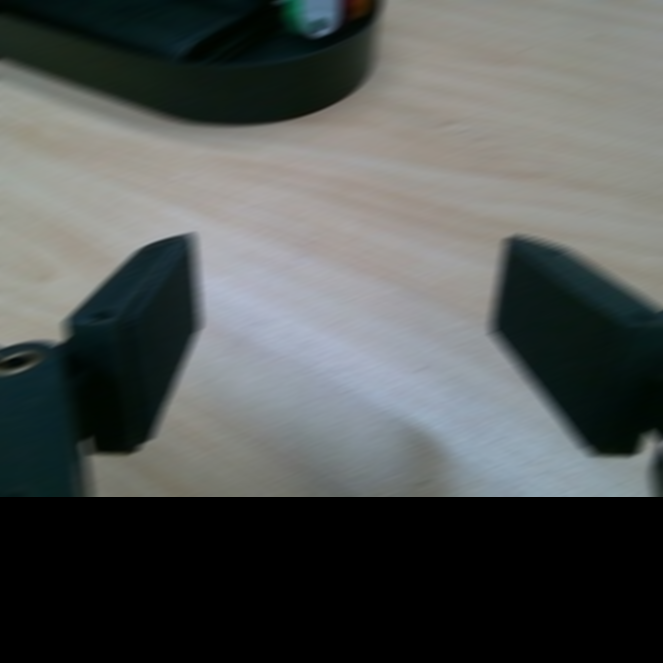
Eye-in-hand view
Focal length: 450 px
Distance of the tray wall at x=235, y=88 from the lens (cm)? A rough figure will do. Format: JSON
{"result_cm": 19}
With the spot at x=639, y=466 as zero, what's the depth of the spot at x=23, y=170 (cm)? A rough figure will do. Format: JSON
{"result_cm": 6}
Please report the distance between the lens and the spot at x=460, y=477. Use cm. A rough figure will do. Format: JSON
{"result_cm": 12}
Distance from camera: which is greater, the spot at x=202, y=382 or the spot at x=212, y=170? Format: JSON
{"result": "spot at x=212, y=170"}
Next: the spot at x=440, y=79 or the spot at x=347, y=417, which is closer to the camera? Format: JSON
{"result": "spot at x=347, y=417"}
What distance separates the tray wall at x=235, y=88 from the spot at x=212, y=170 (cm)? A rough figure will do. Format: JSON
{"result_cm": 4}
